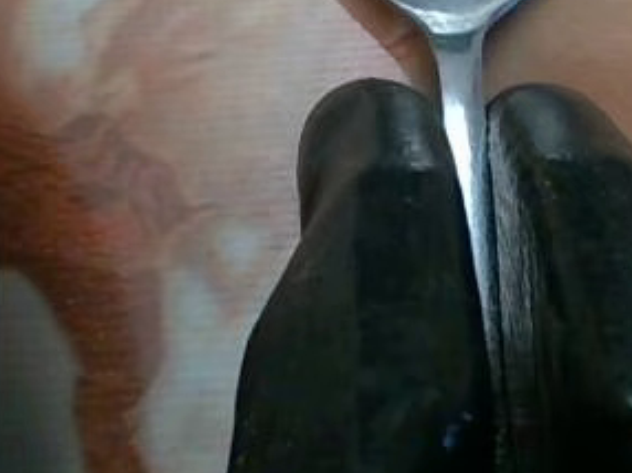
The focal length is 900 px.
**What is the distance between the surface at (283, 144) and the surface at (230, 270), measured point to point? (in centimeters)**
1.6

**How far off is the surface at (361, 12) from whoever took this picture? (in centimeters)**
11.6

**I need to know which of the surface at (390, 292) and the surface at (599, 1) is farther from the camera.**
surface at (599, 1)

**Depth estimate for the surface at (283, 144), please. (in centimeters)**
10.5

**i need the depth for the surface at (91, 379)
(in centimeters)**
9.5

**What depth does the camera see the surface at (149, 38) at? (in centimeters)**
11.1

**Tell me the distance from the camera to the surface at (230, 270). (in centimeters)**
10.0

